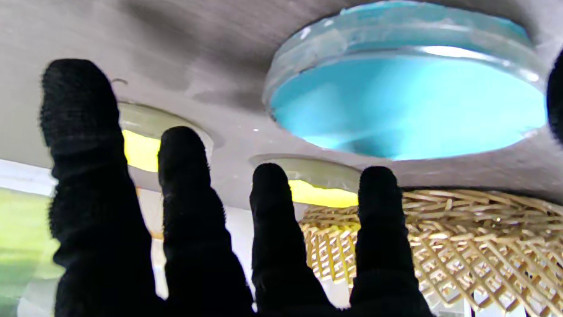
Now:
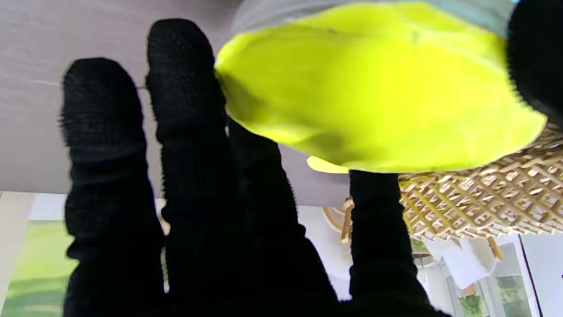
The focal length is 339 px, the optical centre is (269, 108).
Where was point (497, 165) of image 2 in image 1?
[450, 232]
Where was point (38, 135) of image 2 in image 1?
out of view
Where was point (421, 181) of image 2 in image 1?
hidden
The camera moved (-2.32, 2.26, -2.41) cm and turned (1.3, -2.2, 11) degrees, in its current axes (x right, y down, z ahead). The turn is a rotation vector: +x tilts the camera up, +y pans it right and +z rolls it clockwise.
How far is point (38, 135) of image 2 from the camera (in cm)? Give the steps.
Same point in image 1: out of view, so can't triangulate
Depth by eye: about 26.6 cm
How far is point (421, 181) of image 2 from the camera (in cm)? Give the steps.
Same point in image 1: hidden, so can't triangulate
Depth by eye: about 28.5 cm
